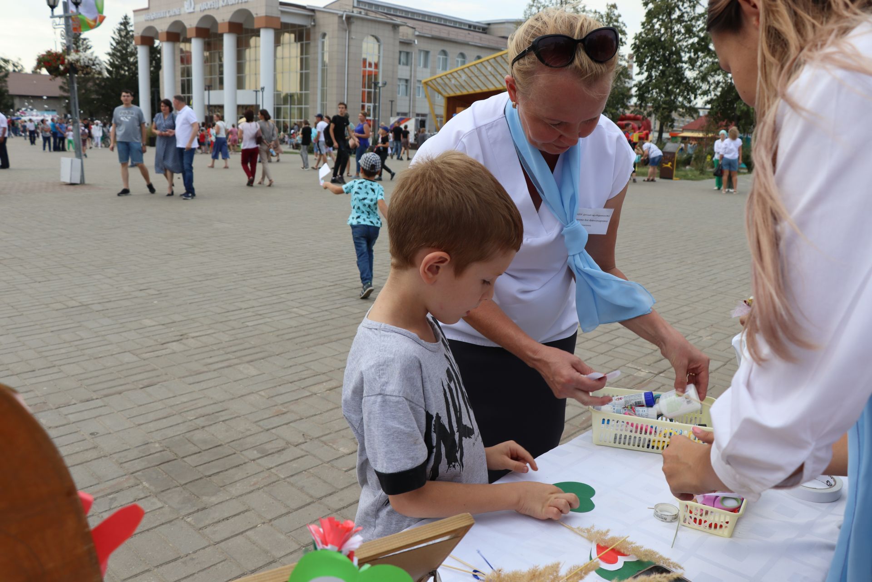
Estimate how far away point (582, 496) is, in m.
1.56
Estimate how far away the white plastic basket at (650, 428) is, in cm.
179.8
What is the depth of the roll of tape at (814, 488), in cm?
159.7
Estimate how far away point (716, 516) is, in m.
1.42
